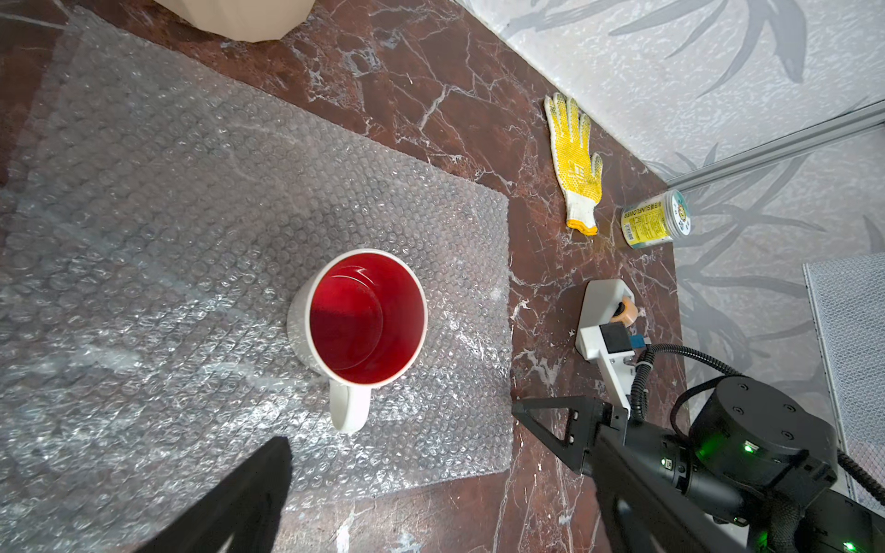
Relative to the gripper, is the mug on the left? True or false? True.
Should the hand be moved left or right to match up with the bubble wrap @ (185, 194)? Left.
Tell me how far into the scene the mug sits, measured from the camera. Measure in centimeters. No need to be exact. ~27 centimeters.
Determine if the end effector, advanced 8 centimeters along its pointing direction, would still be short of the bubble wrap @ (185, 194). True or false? True.
